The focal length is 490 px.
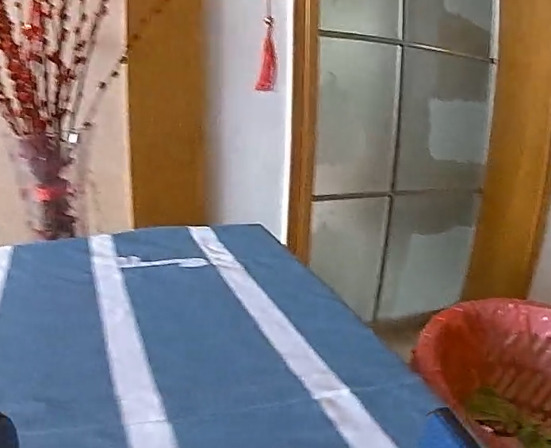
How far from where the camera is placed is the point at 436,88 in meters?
1.575

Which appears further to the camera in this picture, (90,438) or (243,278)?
(243,278)

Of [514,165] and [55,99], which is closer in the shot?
[55,99]

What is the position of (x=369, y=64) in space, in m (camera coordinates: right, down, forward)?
(0.300, -0.499, 1.449)

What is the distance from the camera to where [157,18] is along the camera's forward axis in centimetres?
88.5

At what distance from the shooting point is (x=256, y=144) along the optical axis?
1.075m

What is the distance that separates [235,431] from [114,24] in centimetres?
83.6

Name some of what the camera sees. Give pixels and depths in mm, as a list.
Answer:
- striped worktop (81, 400): 302 mm

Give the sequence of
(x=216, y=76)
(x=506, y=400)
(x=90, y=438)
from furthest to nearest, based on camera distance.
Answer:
(x=216, y=76) → (x=506, y=400) → (x=90, y=438)

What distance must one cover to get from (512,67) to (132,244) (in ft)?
5.082

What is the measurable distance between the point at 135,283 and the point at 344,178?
3.740ft

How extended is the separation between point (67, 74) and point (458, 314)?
0.568m

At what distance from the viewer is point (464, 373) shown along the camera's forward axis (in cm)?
48.8

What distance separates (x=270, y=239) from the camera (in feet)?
2.060

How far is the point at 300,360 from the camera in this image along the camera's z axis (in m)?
0.371

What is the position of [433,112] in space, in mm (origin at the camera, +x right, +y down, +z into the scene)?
(548, -393, 1600)

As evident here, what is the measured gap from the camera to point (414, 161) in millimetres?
1630

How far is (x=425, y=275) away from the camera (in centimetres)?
182.4
